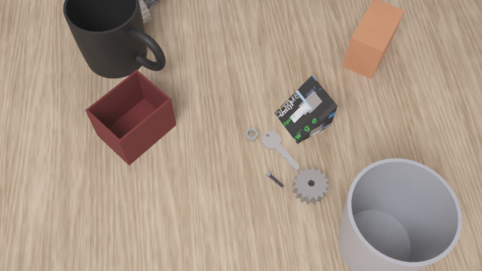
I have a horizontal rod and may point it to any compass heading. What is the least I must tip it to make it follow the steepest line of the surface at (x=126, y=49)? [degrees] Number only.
88
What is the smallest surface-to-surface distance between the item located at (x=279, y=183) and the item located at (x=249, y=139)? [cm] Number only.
4
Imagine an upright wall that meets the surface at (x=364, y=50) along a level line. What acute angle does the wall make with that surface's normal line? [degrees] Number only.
90
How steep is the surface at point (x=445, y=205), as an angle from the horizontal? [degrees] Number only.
86
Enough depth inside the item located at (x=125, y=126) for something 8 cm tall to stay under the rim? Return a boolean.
false
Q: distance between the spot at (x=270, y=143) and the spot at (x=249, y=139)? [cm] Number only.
2
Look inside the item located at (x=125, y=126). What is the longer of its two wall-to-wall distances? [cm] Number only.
6
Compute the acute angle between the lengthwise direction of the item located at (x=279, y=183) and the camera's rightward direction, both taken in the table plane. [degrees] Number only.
44
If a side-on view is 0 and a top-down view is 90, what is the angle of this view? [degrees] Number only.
61
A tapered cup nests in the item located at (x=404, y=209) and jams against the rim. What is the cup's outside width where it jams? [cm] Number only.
9
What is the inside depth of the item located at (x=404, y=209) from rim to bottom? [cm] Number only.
9
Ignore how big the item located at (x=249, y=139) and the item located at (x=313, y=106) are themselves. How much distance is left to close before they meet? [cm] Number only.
3
